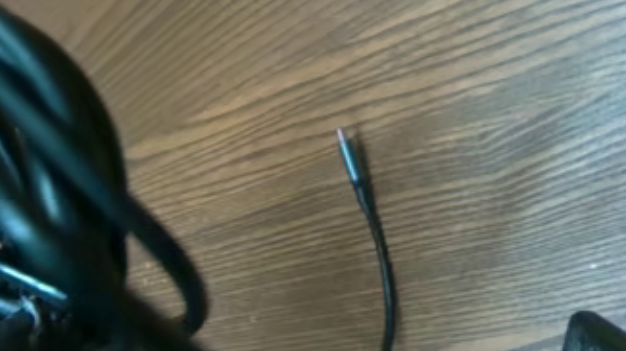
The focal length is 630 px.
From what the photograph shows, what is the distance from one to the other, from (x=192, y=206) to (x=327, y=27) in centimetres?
14.7

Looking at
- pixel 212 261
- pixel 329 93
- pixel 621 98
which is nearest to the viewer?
pixel 621 98

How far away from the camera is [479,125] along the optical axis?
0.294m

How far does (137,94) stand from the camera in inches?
17.53

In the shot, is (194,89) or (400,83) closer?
(400,83)

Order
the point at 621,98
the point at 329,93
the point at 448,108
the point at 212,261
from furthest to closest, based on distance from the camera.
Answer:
the point at 212,261, the point at 329,93, the point at 448,108, the point at 621,98

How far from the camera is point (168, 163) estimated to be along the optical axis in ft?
1.390

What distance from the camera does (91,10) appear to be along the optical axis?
1.583 feet

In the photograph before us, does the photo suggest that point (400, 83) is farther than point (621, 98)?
Yes

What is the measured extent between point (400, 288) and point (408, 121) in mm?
84

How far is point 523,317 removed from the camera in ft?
0.926

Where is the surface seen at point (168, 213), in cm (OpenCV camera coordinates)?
(-9.6, 2.5, 42.2)

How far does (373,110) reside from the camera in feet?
1.077

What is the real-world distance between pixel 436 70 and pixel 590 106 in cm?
7.5

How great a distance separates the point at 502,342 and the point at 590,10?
153 millimetres

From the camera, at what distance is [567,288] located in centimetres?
27.1

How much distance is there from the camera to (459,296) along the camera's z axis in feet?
0.985

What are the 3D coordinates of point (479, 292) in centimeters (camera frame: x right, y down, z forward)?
(7.7, 5.4, 29.4)

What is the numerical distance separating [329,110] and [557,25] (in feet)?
0.421

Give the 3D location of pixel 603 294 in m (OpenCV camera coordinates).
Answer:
(0.121, 0.049, 0.262)

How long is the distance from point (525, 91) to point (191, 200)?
0.225m

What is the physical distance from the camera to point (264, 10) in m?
0.375

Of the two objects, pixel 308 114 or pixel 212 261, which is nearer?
pixel 308 114
